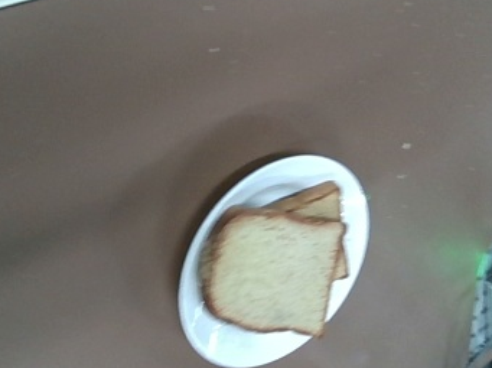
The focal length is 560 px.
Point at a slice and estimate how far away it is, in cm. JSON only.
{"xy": [270, 260], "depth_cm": 48.9}
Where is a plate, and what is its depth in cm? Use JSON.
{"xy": [228, 345], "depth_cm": 54.8}
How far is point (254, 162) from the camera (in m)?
0.514
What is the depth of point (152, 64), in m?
0.425
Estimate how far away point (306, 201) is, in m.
0.519
